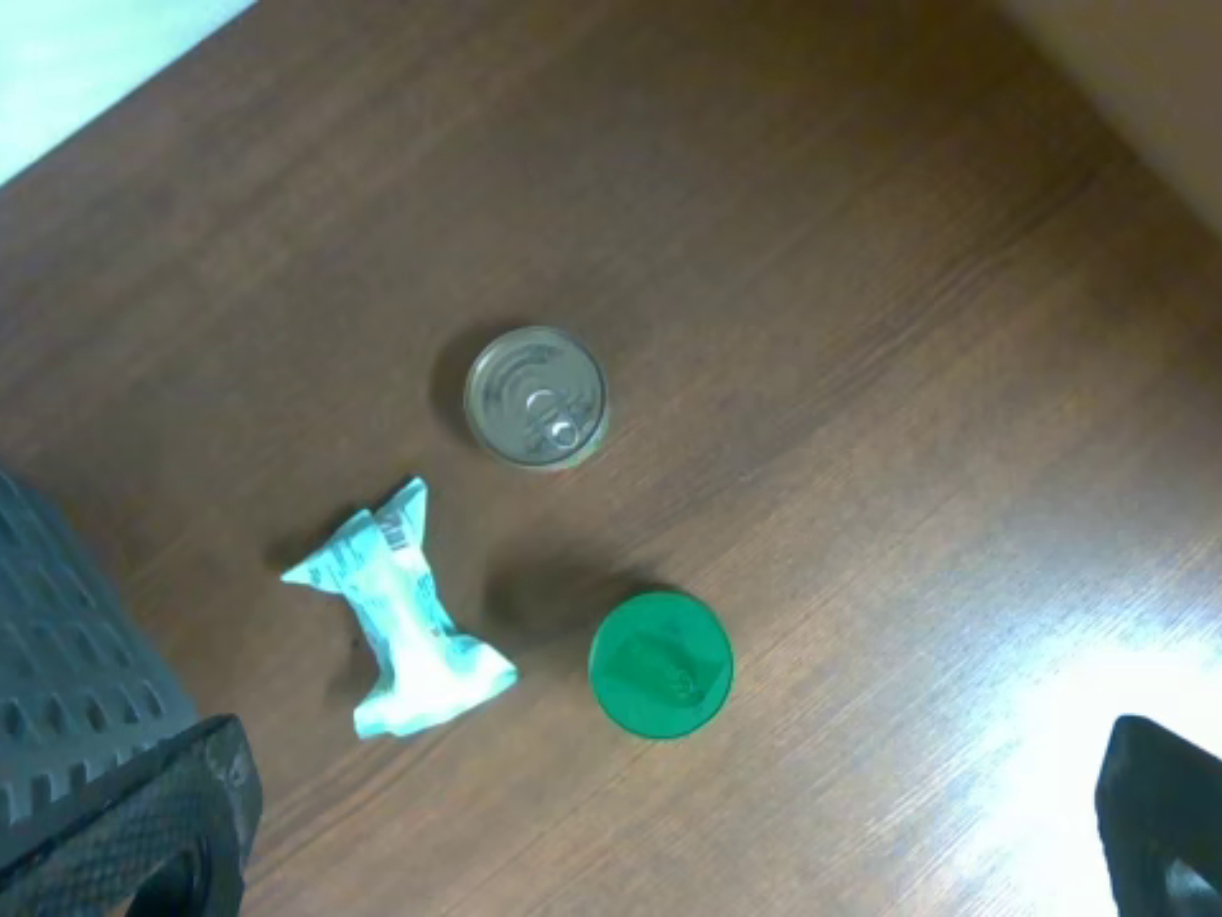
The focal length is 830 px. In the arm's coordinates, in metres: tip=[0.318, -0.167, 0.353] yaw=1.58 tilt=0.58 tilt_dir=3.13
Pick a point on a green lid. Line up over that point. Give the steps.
Green lid: pixel (665, 658)
Where the gripper would land: (675, 630)
Error right in the picture: about -0.004 m
Error up in the picture: about -0.013 m
Picture right, in the arm's axes = (cos(yaw), sin(yaw)) = (cos(1.58), sin(1.58)) = (-0.009, 1.000)
Picture up, in the arm's axes = (-sin(yaw), cos(yaw)) = (-1.000, -0.009)
Move = error right * picture right + error up * picture up = -0.004 * (-0.009, 1.000) + (-0.013) * (-1.000, -0.009) = (0.013, -0.004) m
New position = tip + move = (0.318, -0.167) + (0.013, -0.004) = (0.331, -0.171) m
Distance to move = sqrt(0.013^2 + (-0.004)^2) = 0.014 m
Lined up already (within 0.02 m)? 0.014 < 0.02, so yes
